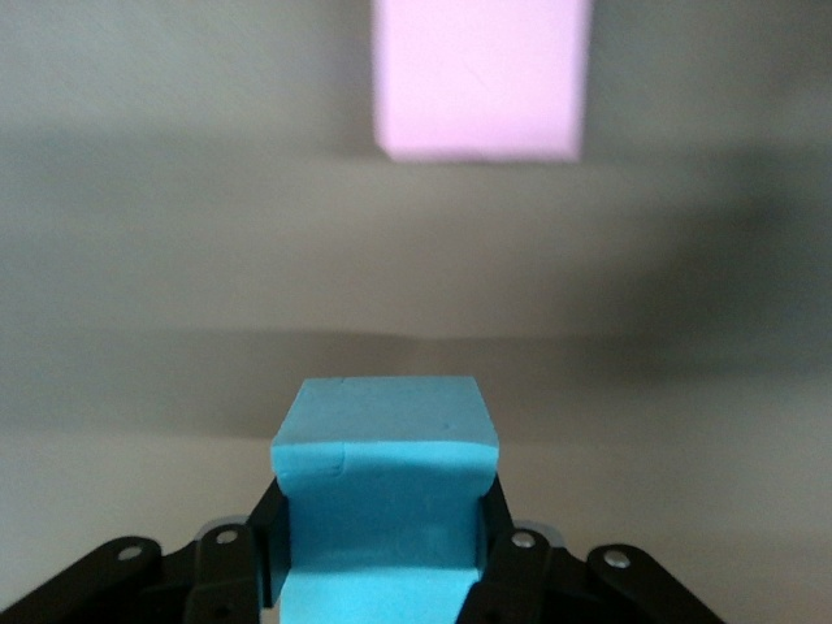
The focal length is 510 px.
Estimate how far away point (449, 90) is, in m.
0.18
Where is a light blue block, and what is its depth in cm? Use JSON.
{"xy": [385, 460], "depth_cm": 13.2}
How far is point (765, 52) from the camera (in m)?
0.20
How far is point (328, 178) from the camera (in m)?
0.21
